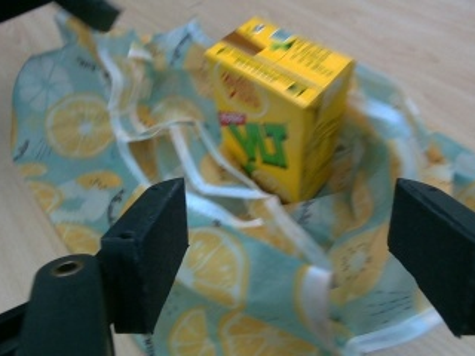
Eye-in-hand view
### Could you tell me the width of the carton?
7.8cm

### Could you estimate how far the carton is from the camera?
14.8cm

